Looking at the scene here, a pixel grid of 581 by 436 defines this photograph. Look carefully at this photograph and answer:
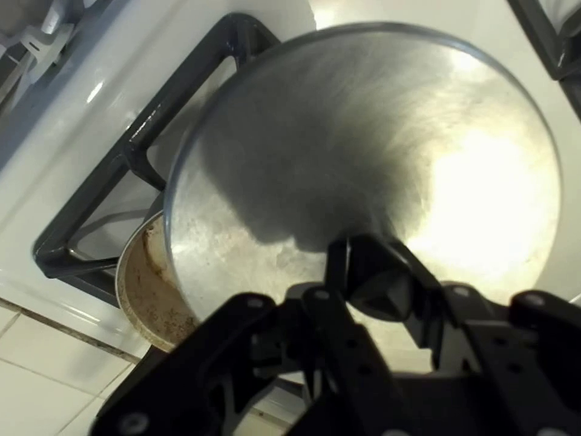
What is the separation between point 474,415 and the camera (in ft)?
0.279

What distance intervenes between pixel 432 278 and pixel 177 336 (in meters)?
0.253

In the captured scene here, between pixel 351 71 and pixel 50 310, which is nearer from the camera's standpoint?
pixel 351 71

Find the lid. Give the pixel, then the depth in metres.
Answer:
(287, 138), 0.154 metres

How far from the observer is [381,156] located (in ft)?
0.519

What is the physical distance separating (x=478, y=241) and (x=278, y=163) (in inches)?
3.32

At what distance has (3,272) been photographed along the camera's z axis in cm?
36.0

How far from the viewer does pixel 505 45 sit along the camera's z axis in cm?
35.1

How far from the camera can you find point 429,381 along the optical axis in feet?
0.310

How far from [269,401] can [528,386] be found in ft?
1.547

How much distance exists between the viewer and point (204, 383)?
0.093 m

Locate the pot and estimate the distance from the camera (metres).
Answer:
[156, 290], 0.349 metres

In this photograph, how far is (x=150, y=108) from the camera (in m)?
0.318

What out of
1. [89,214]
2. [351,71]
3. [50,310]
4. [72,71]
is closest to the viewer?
[351,71]

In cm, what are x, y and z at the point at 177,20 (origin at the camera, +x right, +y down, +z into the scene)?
(-7.4, -13.0, 29.2)

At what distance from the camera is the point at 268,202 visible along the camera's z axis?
163 mm

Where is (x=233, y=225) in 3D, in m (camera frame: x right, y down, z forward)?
(-0.021, 0.003, 0.165)

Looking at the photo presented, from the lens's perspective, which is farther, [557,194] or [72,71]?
[72,71]

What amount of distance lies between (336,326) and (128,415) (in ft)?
0.157
